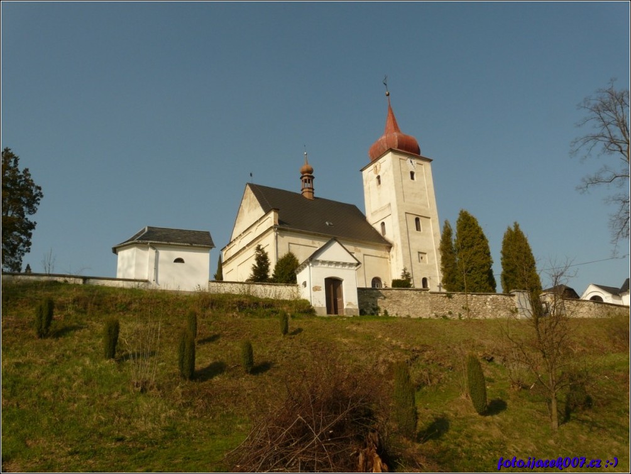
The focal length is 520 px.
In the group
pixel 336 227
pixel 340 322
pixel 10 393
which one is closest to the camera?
pixel 10 393

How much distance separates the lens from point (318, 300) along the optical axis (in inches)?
1011

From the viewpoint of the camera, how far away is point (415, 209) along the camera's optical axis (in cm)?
3925

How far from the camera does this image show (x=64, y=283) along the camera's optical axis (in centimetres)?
2264

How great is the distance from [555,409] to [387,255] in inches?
943

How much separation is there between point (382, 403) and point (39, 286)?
1750cm

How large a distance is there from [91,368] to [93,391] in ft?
4.89

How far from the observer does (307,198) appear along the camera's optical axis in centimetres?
3991

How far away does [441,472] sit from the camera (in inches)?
400

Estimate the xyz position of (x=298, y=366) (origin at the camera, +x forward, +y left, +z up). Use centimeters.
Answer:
(1648, 55, -412)

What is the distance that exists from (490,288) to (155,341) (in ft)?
72.1

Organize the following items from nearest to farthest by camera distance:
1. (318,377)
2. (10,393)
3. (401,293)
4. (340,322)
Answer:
(318,377), (10,393), (340,322), (401,293)

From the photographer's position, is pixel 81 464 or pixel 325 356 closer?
pixel 81 464

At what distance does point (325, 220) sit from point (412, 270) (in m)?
7.07

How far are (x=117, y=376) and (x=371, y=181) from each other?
99.0ft

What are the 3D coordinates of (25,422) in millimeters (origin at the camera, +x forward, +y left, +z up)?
(11688, 6564, -4189)

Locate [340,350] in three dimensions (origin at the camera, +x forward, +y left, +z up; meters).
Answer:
(18.67, -0.92, -4.10)

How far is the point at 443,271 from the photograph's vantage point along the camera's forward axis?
3631 centimetres

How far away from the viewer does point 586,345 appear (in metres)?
23.4

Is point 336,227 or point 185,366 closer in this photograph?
point 185,366

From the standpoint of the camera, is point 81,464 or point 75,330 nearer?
point 81,464

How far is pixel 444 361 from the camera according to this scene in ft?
62.1

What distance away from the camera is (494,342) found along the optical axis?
2150 centimetres
